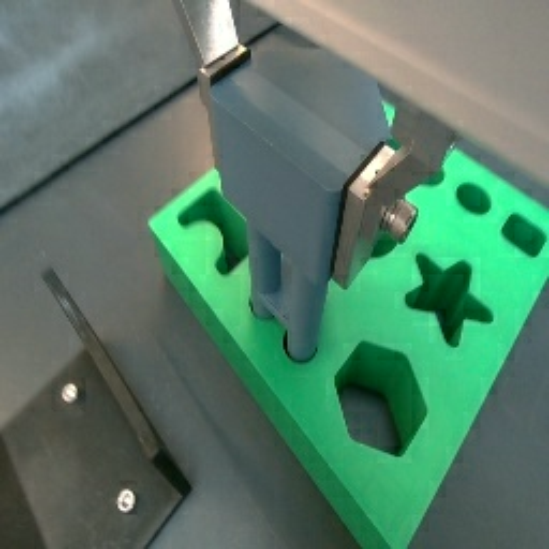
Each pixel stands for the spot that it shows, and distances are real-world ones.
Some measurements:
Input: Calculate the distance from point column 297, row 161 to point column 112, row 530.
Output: approximately 20.0 cm
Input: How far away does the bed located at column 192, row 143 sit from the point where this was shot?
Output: can't see any bed
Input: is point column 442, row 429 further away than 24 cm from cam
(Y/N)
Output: N
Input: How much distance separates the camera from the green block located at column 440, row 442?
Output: approximately 18.0 cm
